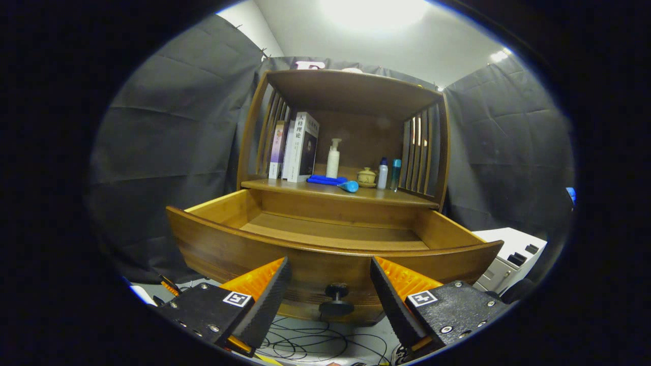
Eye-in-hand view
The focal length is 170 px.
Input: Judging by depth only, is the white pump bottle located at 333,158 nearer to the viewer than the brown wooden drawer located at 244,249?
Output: no
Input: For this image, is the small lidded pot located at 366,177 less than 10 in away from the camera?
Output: no
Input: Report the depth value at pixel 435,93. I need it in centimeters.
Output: 34.2
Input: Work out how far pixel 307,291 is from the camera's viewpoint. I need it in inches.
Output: 6.1
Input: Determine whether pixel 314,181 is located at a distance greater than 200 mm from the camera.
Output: yes
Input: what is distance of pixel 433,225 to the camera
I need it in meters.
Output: 0.360
